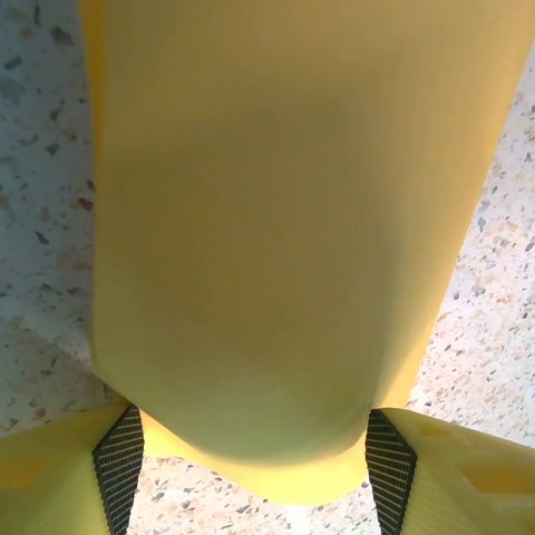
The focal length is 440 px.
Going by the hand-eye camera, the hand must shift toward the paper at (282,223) up.
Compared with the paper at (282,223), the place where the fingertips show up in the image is lower.
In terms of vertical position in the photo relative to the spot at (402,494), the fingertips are further up.
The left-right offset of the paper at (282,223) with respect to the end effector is 0.2 in to the right.
